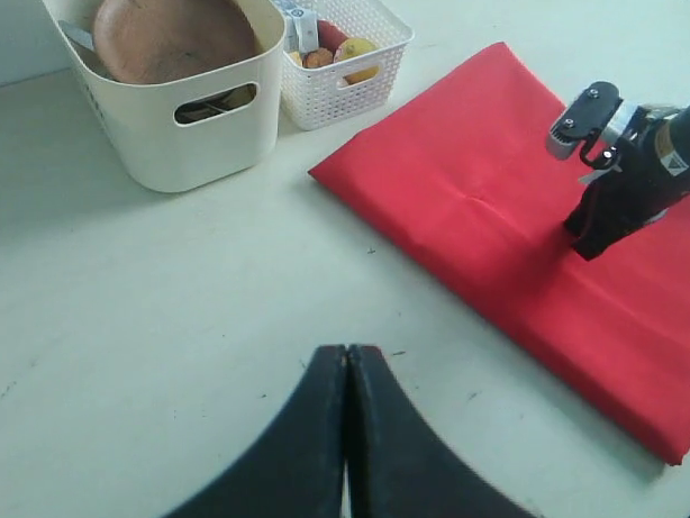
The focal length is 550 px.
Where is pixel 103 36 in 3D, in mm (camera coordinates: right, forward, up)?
(-219, 500, 202)

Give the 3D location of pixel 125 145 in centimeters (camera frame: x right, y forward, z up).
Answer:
(-19.8, 50.0, 10.3)

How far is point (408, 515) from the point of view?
6.2 cm

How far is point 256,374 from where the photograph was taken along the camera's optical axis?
45.1 centimetres

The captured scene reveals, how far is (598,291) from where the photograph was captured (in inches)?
20.40

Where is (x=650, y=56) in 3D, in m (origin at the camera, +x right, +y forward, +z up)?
(0.412, 0.744, 0.273)

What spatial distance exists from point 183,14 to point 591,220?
1.420 feet

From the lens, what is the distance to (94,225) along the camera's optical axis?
1.696ft

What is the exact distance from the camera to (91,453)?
0.41 metres

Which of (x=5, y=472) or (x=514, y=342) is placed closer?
(x=5, y=472)

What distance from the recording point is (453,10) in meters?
0.77

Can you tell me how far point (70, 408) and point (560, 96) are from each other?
62.3 centimetres

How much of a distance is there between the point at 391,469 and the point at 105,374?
421 mm

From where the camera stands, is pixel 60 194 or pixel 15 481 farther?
pixel 60 194

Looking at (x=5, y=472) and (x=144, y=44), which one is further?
(x=144, y=44)

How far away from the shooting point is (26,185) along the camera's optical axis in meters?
0.54

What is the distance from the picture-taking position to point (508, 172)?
0.58 m

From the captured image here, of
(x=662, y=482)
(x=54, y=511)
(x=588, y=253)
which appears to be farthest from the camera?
(x=588, y=253)

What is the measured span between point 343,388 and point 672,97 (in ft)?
2.52

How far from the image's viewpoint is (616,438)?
1.476 feet

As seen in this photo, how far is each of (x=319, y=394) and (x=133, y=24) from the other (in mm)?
533

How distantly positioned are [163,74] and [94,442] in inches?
13.25

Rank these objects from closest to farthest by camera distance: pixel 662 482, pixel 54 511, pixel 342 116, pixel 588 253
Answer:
pixel 54 511
pixel 662 482
pixel 588 253
pixel 342 116
